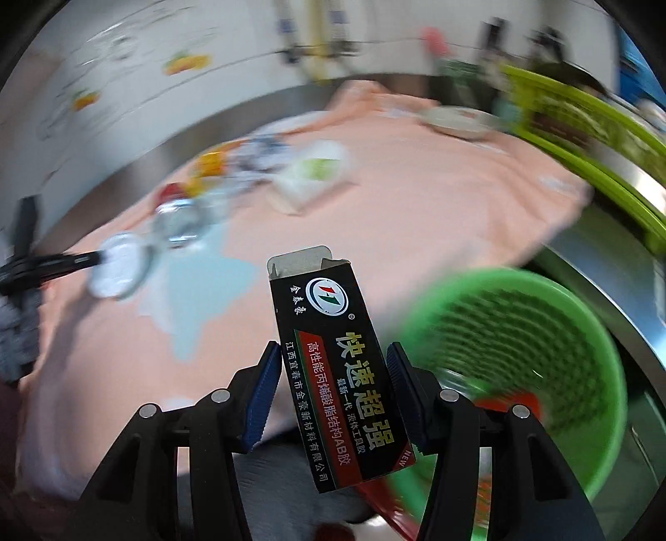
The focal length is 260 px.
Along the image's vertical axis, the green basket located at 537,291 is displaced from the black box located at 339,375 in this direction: up.
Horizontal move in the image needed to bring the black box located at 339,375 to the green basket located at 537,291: right.
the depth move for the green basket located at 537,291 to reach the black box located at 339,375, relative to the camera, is closer
